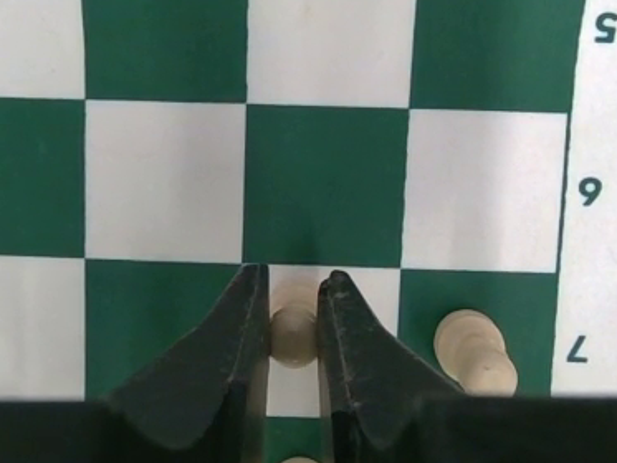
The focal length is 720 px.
how far away is the spot at pixel (73, 222) from the spot at pixel (212, 291)
I need it in millimetres. Roughly is fine. Answer in JSON.
=> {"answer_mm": 36}
Checking: how far is the spot at pixel (73, 222) from my camera right now? I need it in millimetres. Roughly is fine. Answer in JSON.
=> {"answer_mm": 166}
Length of the straight line joining the spot at pixel (290, 265) and the spot at pixel (394, 179)? I need it in millimetres. Roughly is fine. Answer in JSON.
=> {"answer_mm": 31}
Kindly provide the distance between the spot at pixel (516, 111) and the spot at pixel (33, 265). I need it in millimetres. Roughly is fine. Answer in JSON.
=> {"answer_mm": 117}
Compute the depth of the spot at pixel (290, 265) in camera coordinates. I need it in millimetres. Roughly is fine. Answer in JSON.
=> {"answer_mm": 168}
Where along the depth axis is the spot at pixel (516, 111), counting from the camera? I need it in millimetres. Roughly is fine. Answer in JSON.
=> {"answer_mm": 161}
how far away is the spot at pixel (33, 265) from the camera in this shot
I need it in millimetres. Roughly is fine. Answer in JSON.
=> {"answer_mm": 168}
